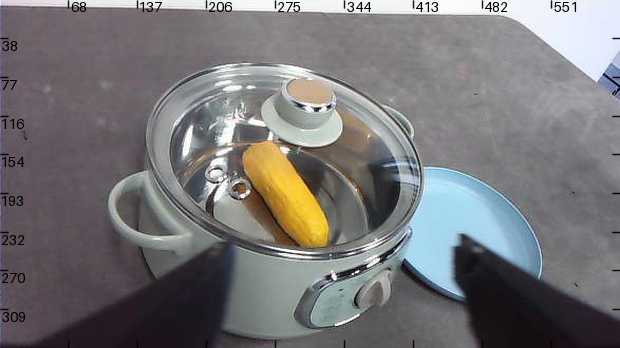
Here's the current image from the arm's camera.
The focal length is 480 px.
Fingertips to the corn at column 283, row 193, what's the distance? 32.8 cm
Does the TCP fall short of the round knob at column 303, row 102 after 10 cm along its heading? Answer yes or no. yes
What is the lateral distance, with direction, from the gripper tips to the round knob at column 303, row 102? left 3.4 cm
